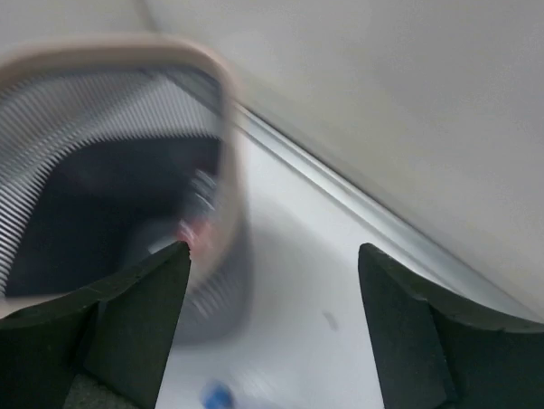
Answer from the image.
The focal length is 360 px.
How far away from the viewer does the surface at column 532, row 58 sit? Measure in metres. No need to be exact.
~0.26 m
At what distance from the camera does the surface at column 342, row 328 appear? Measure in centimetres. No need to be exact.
~48 cm
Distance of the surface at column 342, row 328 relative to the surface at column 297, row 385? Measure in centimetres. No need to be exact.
~9 cm
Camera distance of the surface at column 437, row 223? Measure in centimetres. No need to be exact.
~49 cm
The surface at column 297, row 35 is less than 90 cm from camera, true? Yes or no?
Yes
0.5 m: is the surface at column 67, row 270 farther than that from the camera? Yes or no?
No
